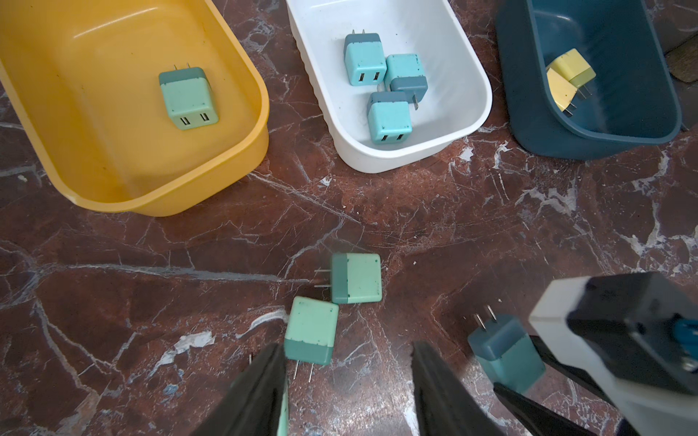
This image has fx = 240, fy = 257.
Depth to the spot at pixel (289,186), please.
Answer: Roughly 25.6 cm from the viewpoint.
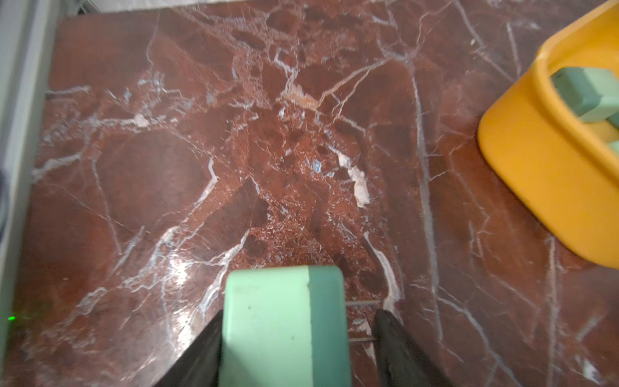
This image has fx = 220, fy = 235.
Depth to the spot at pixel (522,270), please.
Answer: Roughly 15.9 cm from the viewpoint.
